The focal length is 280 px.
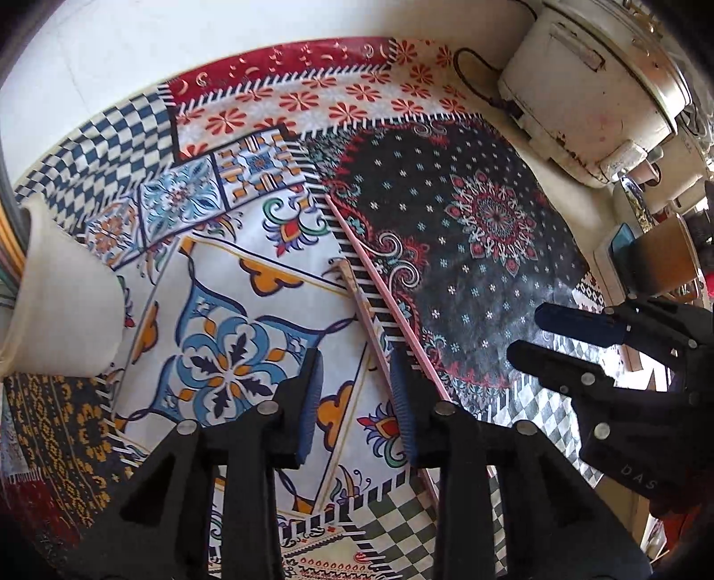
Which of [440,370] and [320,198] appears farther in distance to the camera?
[320,198]

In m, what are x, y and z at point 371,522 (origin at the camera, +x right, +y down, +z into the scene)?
(0.009, 0.150, 0.126)

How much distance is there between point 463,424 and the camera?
0.064 metres

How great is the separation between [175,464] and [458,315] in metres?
0.180

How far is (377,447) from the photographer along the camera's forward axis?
5.70 inches

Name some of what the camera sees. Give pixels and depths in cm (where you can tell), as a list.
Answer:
- white rice cooker [593,84]
- patterned cloth [468,250]: 20.2 cm

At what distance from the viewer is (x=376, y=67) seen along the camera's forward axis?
254 millimetres

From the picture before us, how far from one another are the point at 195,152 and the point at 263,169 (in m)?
0.070

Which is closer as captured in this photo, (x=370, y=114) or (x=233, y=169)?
(x=233, y=169)

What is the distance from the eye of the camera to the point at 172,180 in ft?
0.558

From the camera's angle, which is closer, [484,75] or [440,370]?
[440,370]

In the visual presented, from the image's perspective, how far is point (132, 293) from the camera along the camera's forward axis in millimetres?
140

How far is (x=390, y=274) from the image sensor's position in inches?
7.13

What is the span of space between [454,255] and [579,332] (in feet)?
0.354

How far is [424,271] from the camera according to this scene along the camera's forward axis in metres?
0.187

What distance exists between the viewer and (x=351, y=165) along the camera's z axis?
20.5 cm

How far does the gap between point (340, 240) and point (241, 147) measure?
0.118 meters

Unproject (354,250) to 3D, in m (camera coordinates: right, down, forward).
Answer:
(-0.002, -0.024, 0.182)
